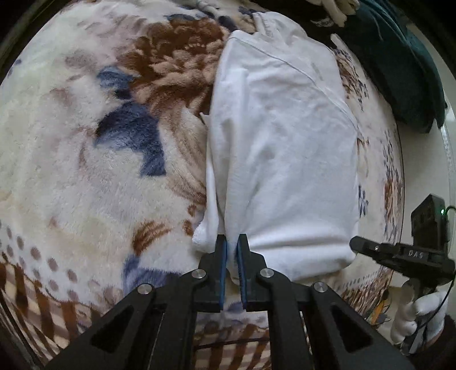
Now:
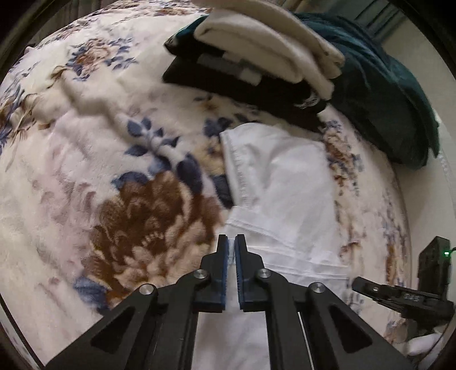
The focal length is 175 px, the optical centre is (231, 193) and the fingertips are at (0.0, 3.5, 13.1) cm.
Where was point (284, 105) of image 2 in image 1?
[302, 21]
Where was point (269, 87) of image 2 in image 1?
[292, 10]
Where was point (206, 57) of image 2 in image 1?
out of view
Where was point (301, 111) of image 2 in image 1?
[316, 29]
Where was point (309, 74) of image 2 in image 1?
[326, 1]
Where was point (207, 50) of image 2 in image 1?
out of view
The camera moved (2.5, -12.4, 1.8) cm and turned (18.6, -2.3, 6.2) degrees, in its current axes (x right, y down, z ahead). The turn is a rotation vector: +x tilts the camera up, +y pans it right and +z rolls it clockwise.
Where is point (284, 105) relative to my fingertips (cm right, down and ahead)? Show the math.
Match in image 1: (302, 21)
Lens distortion: too large to triangulate
Estimated depth: about 25.7 cm
Right of the camera: about 8.8 cm
Down from the camera: about -14.9 cm
From the fingertips = (right, down, depth) - fingertips = (8.8, -14.9, 25.7) - (0.0, 3.5, 13.1) = (8.8, -18.4, 12.6) cm
Between the fingers? no
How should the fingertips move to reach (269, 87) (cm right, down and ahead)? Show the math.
Match in image 1: (292, 10)
Lens distortion: too large to triangulate
Estimated depth: about 23.0 cm
Right of the camera: about 5.9 cm
Down from the camera: about -16.6 cm
From the fingertips = (right, down, depth) - fingertips = (5.9, -16.6, 23.0) - (0.0, 3.5, 13.1) = (5.9, -20.1, 9.9) cm
Between the fingers? no
